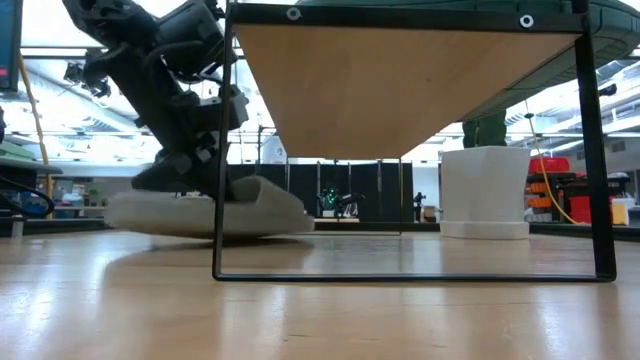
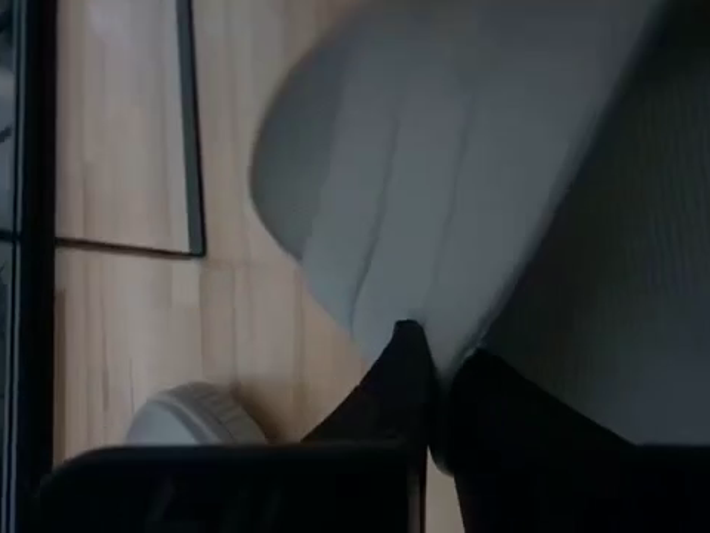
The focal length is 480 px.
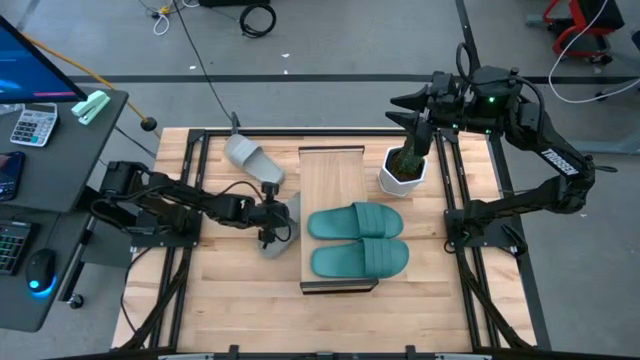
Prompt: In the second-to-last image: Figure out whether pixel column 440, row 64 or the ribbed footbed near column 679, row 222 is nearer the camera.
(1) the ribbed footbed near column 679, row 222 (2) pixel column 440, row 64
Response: 1

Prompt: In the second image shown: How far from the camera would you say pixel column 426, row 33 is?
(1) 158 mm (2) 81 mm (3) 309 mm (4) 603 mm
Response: 1

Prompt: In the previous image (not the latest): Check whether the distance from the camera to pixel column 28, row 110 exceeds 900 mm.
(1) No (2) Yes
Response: 1

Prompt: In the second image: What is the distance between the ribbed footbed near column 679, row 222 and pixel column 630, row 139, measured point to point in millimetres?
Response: 25 mm

